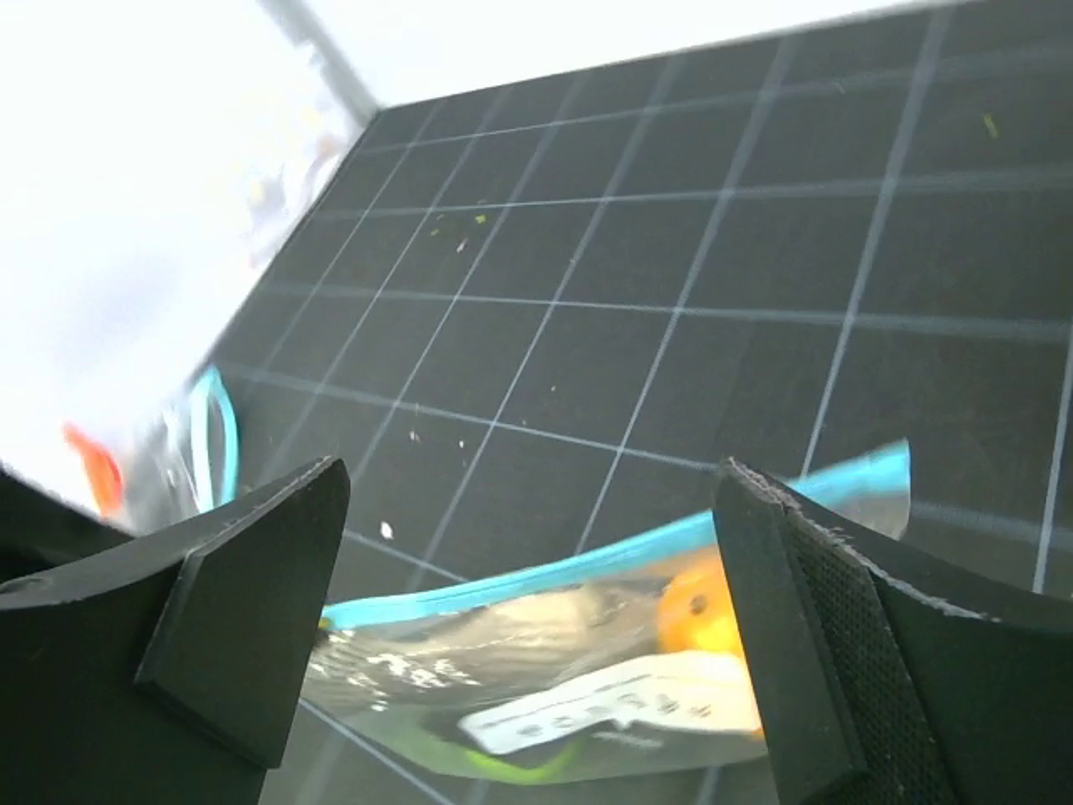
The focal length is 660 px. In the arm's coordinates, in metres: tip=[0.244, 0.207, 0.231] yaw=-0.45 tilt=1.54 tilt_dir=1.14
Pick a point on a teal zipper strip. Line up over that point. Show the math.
Teal zipper strip: pixel (344, 616)
Where the gripper would land: (752, 699)
Error right in the picture ≈ -0.098 m
Error up in the picture ≈ 0.001 m
Picture right, in the arm's axes = (cos(yaw), sin(yaw)) = (cos(-0.45), sin(-0.45)) = (0.900, -0.435)
Picture up, in the arm's axes = (-sin(yaw), cos(yaw)) = (0.435, 0.900)
Move = error right × picture right + error up × picture up = -0.098 × (0.900, -0.435) + 0.001 × (0.435, 0.900) = (-0.088, 0.044) m
Goal = tip + move = (0.244, 0.207) + (-0.088, 0.044) = (0.156, 0.251) m
Distance to move = √((-0.088)² + 0.044²) = 0.098 m
Lined up before the move (within 0.02 m)? 0.098 ≥ 0.02, so no
